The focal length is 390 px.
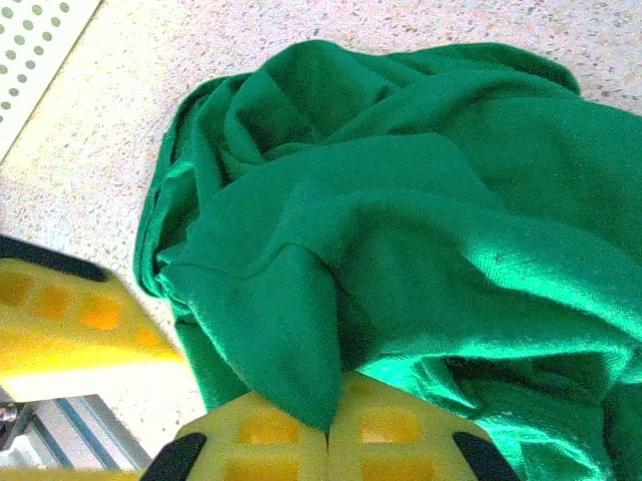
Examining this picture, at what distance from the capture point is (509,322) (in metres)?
0.10

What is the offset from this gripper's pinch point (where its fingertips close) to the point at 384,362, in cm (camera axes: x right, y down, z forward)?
(1.6, -0.2, 1.7)

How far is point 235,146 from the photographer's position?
0.617ft

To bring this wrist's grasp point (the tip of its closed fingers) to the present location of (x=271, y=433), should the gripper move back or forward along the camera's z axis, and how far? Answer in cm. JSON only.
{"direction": "back", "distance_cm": 2.1}

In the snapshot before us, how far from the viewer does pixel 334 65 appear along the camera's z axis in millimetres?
203

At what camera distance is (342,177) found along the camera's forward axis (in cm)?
12.5

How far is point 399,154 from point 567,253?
5.8 centimetres

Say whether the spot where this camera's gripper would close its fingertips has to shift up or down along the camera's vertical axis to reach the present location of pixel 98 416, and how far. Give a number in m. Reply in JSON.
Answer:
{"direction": "down", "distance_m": 0.089}

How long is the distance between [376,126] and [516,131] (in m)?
0.06

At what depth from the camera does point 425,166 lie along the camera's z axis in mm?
130

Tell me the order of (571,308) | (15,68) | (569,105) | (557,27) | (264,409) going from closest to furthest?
(264,409), (571,308), (569,105), (557,27), (15,68)

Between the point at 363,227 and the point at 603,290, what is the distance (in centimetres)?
6.2

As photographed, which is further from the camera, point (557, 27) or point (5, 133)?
point (5, 133)

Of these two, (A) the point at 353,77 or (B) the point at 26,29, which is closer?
(A) the point at 353,77

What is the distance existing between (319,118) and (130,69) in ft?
0.70

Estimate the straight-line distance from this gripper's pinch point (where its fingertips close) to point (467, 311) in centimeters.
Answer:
4.2

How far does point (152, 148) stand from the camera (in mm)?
299

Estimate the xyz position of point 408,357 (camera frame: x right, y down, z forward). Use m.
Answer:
(0.023, 0.030, 0.103)

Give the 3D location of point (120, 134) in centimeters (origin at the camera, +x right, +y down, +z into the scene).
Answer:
(-16.5, -9.0, 31.8)

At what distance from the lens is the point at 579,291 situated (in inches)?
3.87

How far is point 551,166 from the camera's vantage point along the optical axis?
0.14m

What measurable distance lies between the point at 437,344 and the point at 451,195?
49mm

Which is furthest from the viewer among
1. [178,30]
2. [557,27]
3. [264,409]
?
[178,30]

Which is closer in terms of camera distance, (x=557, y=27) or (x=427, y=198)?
(x=427, y=198)

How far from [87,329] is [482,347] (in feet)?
0.36

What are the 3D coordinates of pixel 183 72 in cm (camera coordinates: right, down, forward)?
(-10.7, -13.2, 30.0)

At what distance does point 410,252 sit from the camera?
0.350ft
